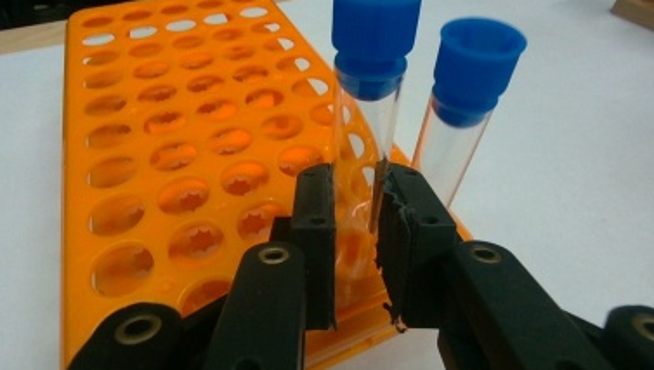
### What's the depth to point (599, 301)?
Approximately 16.3 centimeters

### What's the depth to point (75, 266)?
Approximately 11.4 centimeters

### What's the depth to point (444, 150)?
Approximately 9.3 centimeters

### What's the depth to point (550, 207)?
Approximately 19.7 centimeters

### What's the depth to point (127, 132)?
Approximately 15.8 centimeters

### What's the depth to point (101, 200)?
Approximately 13.1 centimeters

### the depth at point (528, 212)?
Approximately 19.4 centimeters

